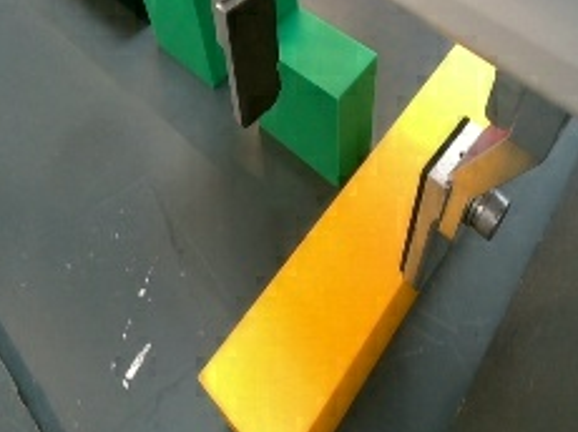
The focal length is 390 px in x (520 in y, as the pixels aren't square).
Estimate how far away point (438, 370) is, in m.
0.16
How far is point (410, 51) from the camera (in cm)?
25.1
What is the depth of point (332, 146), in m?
0.19
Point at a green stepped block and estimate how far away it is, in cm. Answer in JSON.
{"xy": [322, 114], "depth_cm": 18.4}
